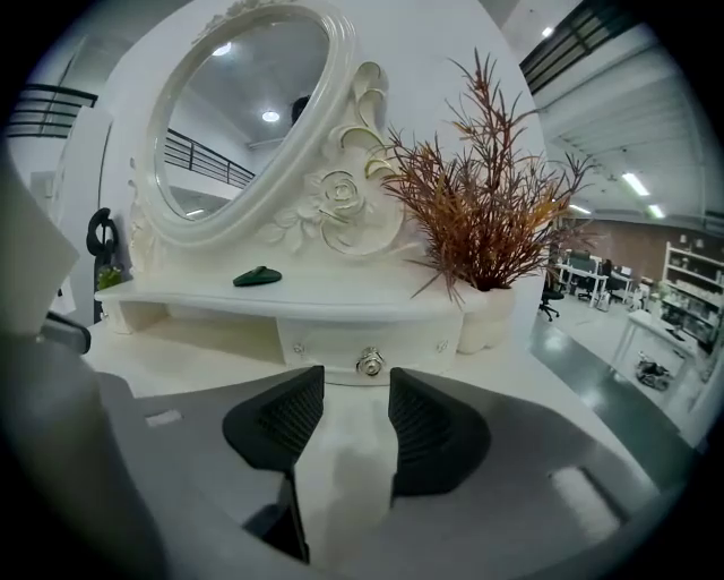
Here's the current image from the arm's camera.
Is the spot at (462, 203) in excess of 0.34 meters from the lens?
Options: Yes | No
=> No
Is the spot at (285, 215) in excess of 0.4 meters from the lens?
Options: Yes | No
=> No
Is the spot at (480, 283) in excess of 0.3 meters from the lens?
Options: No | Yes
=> No
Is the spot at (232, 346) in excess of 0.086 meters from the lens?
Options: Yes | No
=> Yes
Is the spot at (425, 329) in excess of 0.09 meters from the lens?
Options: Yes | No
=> Yes
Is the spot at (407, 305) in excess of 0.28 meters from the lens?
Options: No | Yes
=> No
